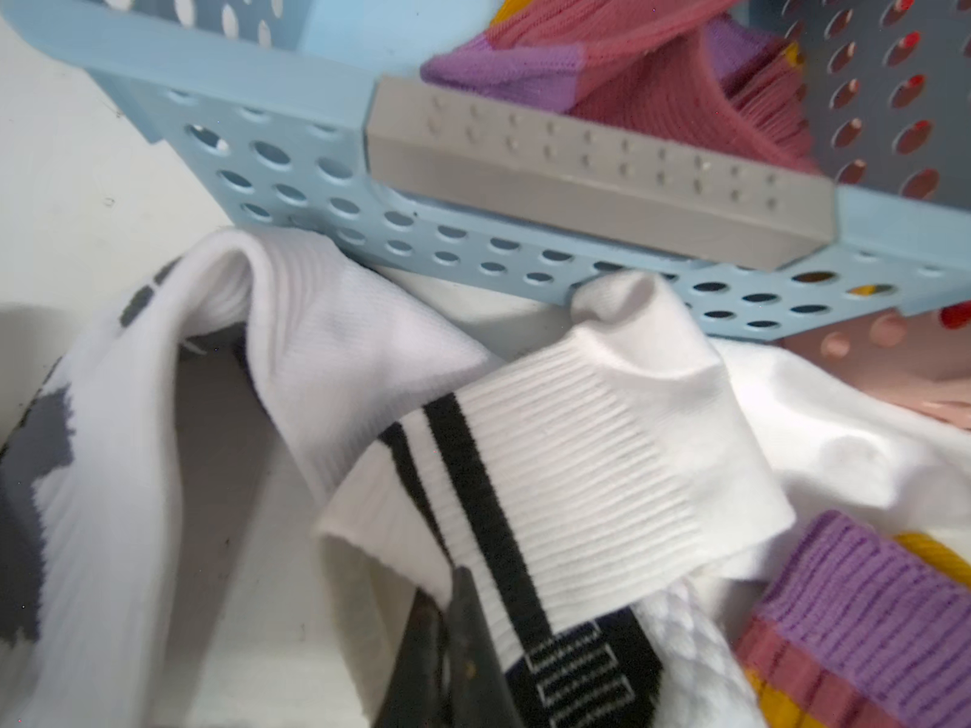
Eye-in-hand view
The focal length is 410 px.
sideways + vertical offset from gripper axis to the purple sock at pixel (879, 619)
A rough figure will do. Right by 13cm, then down by 3cm
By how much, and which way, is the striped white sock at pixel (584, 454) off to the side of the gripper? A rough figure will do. Right by 4cm
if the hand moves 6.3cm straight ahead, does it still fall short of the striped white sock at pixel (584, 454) No
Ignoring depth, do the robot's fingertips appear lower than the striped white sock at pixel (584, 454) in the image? Yes
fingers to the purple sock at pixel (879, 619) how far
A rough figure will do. 13cm
